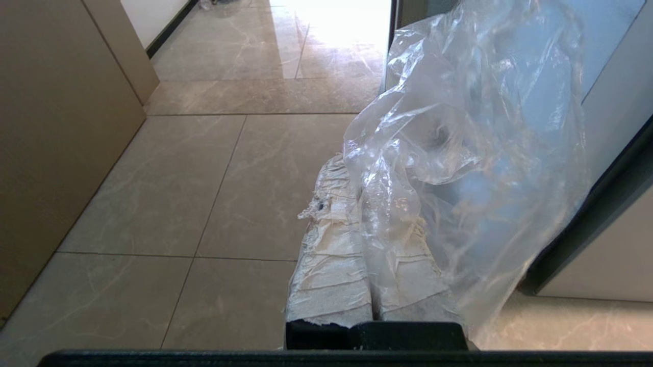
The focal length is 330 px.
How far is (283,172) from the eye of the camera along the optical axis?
1.04 m

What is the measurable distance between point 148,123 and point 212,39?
0.70 metres

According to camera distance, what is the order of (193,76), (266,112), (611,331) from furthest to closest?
(193,76) → (266,112) → (611,331)

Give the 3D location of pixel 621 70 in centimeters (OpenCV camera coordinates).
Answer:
(34.1, -13.3, 37.9)

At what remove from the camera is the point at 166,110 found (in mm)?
1308

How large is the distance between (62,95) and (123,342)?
68.6 centimetres

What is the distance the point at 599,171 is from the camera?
48.9cm

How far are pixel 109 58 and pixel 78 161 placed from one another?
37.1 centimetres

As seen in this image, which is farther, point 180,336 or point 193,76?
point 193,76

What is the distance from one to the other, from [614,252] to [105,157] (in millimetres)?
1334

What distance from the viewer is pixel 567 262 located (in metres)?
0.61

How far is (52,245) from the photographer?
2.890 ft

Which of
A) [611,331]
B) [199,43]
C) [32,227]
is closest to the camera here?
[611,331]

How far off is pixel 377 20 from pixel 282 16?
530 mm

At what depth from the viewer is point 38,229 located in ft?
2.76

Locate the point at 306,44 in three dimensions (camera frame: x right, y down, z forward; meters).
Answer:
(-0.101, -0.682, 1.607)

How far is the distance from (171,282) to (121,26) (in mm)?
970

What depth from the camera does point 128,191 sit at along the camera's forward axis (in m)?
1.03

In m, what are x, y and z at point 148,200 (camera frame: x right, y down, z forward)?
(-0.540, 0.046, 1.001)

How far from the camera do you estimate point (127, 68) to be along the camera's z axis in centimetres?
121.8

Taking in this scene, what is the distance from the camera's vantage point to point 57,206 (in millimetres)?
895

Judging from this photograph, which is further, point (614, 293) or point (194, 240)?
point (194, 240)

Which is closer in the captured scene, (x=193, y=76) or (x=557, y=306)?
(x=557, y=306)
